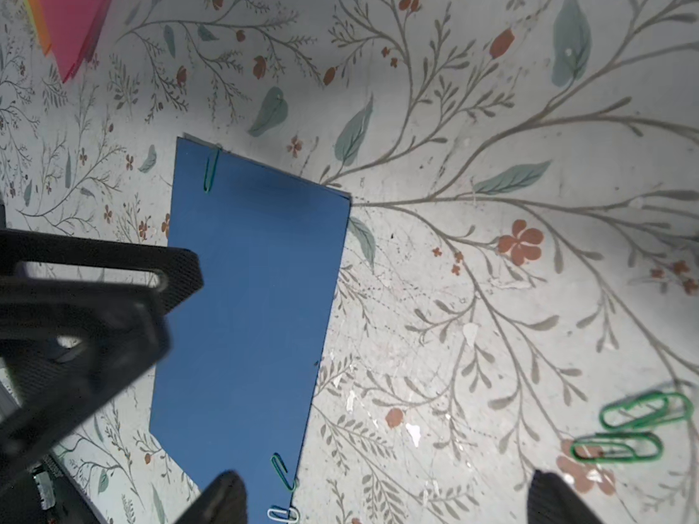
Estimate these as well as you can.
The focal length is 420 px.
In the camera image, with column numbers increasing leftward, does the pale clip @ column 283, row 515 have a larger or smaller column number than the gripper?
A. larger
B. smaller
A. larger
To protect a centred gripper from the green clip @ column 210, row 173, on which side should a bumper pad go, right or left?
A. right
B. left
B. left
